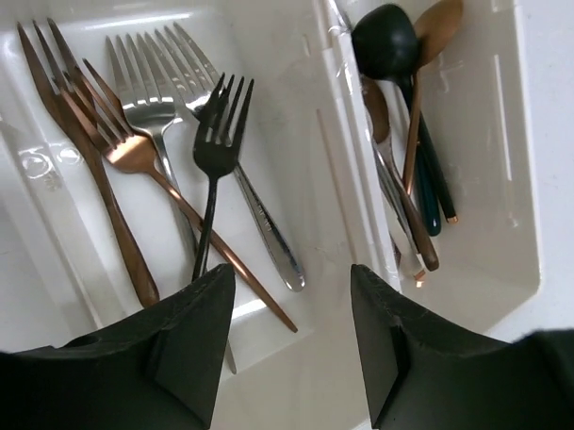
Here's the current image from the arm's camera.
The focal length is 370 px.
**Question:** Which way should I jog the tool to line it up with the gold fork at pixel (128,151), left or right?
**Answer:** left

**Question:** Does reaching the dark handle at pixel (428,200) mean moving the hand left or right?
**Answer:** right

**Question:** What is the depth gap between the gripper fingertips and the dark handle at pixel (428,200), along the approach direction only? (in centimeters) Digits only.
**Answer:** 13.5

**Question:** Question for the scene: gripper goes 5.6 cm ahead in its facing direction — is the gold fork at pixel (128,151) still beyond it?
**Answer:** yes

